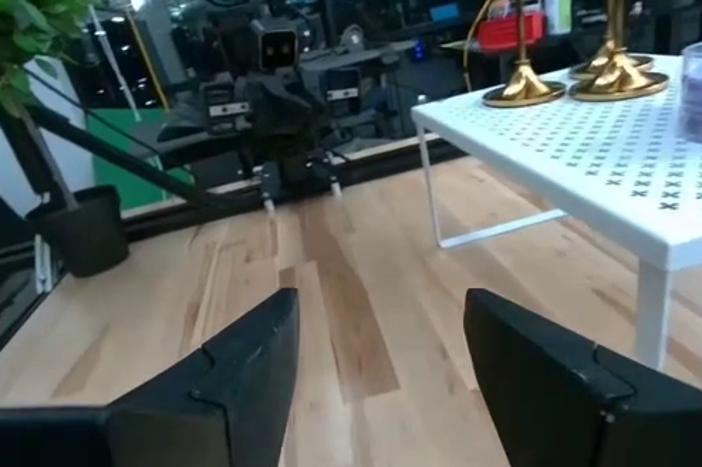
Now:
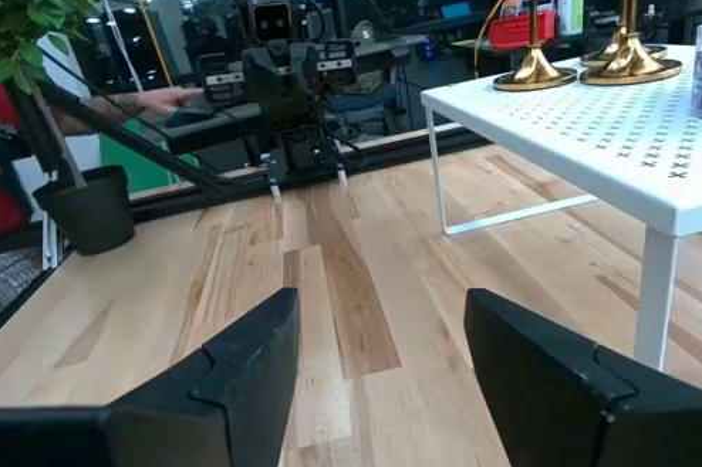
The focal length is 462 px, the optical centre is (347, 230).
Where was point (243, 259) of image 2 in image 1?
[239, 277]
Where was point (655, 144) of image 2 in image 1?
[645, 169]
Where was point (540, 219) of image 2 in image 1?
[534, 230]
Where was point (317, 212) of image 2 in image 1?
[312, 226]
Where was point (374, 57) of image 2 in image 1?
[365, 65]
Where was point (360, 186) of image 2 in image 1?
[354, 199]
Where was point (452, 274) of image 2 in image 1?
[448, 290]
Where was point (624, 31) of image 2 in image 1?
[612, 46]
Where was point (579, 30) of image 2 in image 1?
[567, 29]
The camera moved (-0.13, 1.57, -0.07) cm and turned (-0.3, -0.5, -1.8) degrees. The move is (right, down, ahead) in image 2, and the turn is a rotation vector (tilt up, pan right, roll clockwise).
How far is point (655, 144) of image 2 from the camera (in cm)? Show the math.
Same point in image 1: (645, 169)
Lens distortion: small
With the camera's turn undone = (645, 169) rotated by (0.3, 0.5, 1.8) degrees = (653, 176)
Shift in y = 176 - 144 = 32 px
Pixels from centre = 176 - 230 = -54 px
Depth = (focal length · move down - pixels from centre · move ahead) / shift = (462 · 1.57 - (-54) · (-0.07)) / 32 = (725.34 - 3.78) / 32 = 721.56 / 32 = 22.5 cm
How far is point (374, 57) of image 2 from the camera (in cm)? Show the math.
Same point in image 1: (365, 65)
Lens distortion: small
With the camera's turn undone = (365, 65) rotated by (0.3, 0.5, 1.8) degrees = (374, 63)
Shift in y = 63 - 57 = 6 px, too small to triangulate
Depth by eye ≈ 122.0 cm
